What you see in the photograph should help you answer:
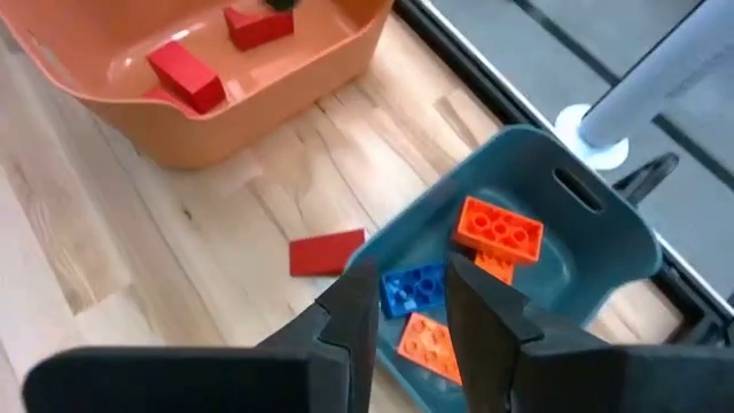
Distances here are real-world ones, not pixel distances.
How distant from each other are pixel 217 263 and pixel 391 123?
0.205m

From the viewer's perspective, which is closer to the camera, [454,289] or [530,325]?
[530,325]

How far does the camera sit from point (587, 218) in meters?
0.298

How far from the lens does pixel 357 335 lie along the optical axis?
0.218ft

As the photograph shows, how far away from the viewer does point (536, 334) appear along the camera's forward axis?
6.2cm

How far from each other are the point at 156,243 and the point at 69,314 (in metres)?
0.075

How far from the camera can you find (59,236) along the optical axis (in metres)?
0.288

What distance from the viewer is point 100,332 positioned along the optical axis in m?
0.266

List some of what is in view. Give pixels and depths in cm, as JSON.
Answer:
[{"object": "orange bin", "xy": [322, 57], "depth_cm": 29.4}]

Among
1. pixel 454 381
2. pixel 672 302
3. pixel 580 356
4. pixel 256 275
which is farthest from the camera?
pixel 672 302

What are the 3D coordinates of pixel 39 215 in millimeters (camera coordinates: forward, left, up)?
(292, 264, -4)

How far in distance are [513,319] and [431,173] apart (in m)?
0.290

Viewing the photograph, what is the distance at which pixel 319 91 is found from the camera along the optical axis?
0.343m

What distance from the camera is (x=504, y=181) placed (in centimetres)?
33.3

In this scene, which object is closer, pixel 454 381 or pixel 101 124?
pixel 454 381

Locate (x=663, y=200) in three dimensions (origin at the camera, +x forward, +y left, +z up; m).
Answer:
(1.397, -1.115, 0.037)

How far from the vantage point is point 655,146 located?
1.492 meters

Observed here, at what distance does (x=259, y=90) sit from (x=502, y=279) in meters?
0.236
